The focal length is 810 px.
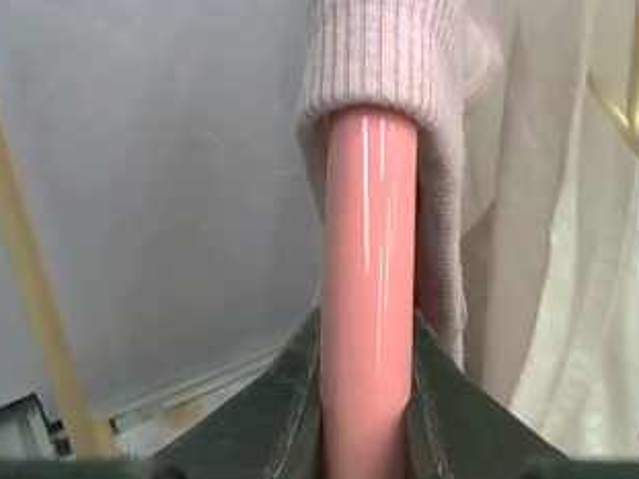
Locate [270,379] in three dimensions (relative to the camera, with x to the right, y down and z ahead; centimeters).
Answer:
(-0.6, 1.8, 10.7)

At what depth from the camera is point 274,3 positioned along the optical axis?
0.60m

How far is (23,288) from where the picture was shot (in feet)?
1.25

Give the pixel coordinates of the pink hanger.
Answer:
(368, 214)

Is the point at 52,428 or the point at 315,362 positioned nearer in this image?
the point at 315,362

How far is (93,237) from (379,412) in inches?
22.67

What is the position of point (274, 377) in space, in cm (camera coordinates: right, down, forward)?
(-0.6, 1.8, 10.8)

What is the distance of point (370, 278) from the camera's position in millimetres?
96

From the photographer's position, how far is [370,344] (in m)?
0.09

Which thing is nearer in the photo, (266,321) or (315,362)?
(315,362)

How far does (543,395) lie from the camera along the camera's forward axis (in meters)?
0.32

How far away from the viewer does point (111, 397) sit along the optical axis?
28.90 inches

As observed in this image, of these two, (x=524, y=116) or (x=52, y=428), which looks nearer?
(x=524, y=116)

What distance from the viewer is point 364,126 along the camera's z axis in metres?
0.10

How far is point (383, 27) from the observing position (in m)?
0.10

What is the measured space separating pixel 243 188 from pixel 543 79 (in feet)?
1.46

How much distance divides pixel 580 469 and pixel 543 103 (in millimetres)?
240

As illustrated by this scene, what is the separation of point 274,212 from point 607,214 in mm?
461
